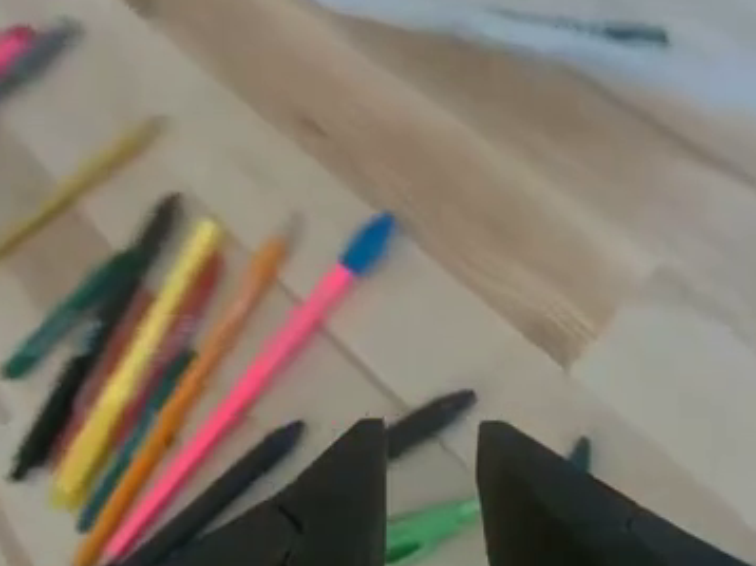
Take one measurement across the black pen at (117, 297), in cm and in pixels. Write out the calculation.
Actual size ≈ 14.1 cm
Endpoints: (20, 478), (173, 196)
Size in pixels = √((173 - 20)² + (478 - 196)²) = 321 px
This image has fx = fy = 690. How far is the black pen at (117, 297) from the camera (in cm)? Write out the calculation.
Distance = focal length × actual size / size in pixels = 690 × 14.1 / 321 = 30.3 cm
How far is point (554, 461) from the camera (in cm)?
8.9
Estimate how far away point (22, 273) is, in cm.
32.7
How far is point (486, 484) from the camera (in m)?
0.098
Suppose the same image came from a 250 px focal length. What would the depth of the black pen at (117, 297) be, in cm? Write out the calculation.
Distance = focal length × actual size / size in pixels = 250 × 14.1 / 321 = 11.0 cm
